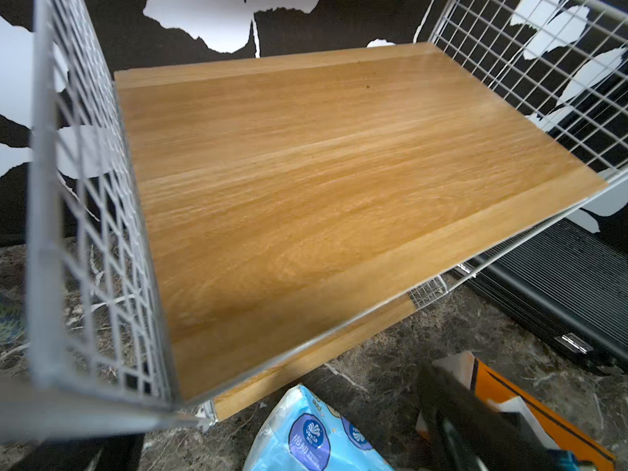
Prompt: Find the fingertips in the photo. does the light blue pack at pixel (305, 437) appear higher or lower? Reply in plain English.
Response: In the photo, the light blue pack at pixel (305, 437) appears lower than the fingertips.

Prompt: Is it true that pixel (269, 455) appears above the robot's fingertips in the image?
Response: No.

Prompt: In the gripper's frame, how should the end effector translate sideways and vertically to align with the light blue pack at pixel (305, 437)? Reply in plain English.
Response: It's 1.5 cm right and 18.2 cm down.

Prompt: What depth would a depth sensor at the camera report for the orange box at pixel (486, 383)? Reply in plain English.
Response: Maybe 27.6 cm.

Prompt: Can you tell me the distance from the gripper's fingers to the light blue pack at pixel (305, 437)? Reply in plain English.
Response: My estimate: 19.7 cm.

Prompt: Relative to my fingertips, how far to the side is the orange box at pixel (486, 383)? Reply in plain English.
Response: Approximately 20.6 cm right.

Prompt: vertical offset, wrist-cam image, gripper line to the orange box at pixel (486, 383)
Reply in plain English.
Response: Move 17.2 cm down.

